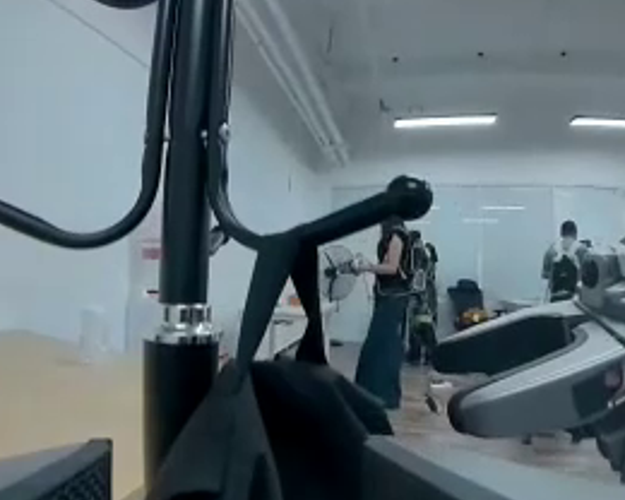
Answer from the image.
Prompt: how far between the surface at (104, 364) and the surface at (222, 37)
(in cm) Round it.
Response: Around 85 centimeters.

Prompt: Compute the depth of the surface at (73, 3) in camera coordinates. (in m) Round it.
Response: That's 1.23 meters.

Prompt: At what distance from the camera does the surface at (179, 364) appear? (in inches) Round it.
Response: Close to 8 inches.

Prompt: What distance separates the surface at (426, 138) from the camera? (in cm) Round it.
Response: Maybe 499 centimeters.

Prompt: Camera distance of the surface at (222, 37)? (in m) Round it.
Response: Depth: 0.23 meters.

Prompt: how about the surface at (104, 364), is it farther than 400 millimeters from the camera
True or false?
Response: true

